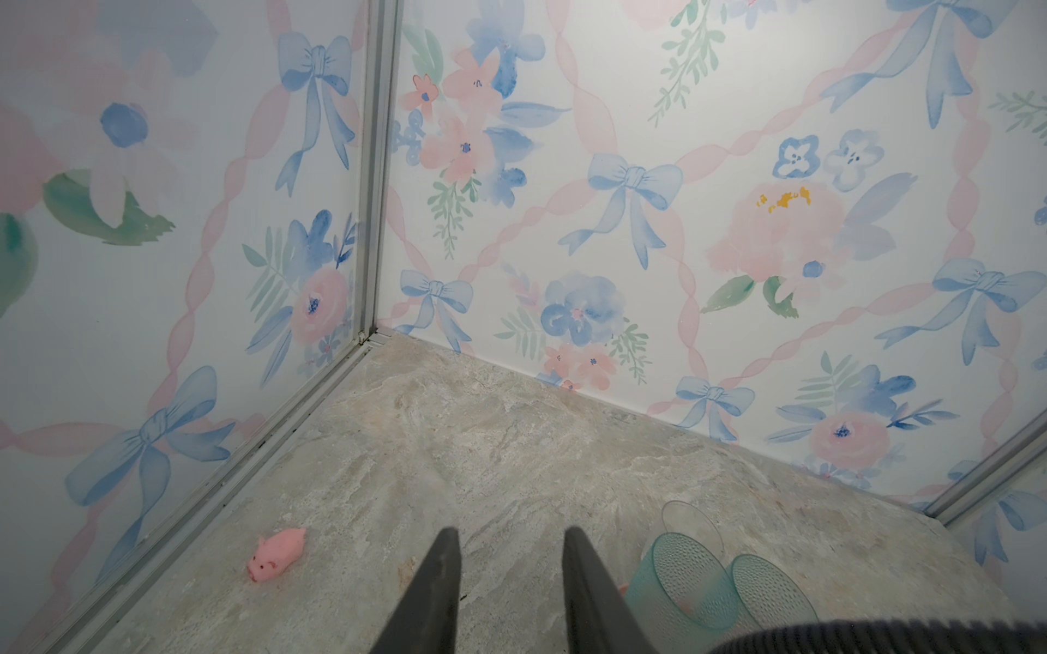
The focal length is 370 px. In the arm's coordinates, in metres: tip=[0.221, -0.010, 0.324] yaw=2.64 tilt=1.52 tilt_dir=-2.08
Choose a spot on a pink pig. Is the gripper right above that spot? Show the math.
Pink pig: at (277, 552)
Where the gripper would land: below the picture
Gap right in the picture ≈ -0.144 m
Gap up in the picture ≈ 0.150 m
Picture right, in the arm's axes = (cos(yaw), sin(yaw)) = (cos(2.64), sin(2.64)) = (-0.877, 0.481)
Picture up, in the arm's axes = (-sin(yaw), cos(yaw)) = (-0.481, -0.877)
Move = gap right × picture right + gap up × picture up = -0.144 × (-0.877, 0.481) + 0.150 × (-0.481, -0.877) = (0.054, -0.201) m
Target = tip + move = (0.221, -0.010) + (0.054, -0.201) = (0.275, -0.211) m
Distance to move = √(0.054² + (-0.201)²) = 0.208 m
Lined up (within 0.02 m)? 0.208 ≥ 0.02, so no
